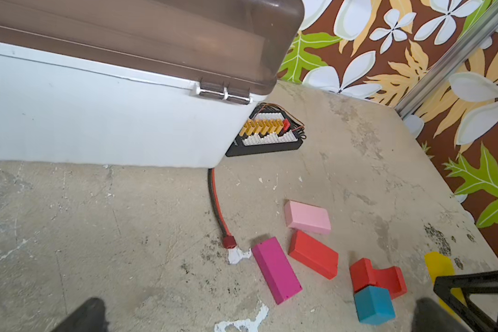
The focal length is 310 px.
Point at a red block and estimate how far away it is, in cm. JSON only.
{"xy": [309, 251], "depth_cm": 36.9}
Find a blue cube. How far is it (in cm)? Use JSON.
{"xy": [373, 303], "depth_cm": 34.8}
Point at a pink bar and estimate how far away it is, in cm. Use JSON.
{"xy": [278, 273], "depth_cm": 33.2}
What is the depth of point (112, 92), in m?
0.251
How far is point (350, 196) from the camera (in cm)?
49.6
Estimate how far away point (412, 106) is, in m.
0.832
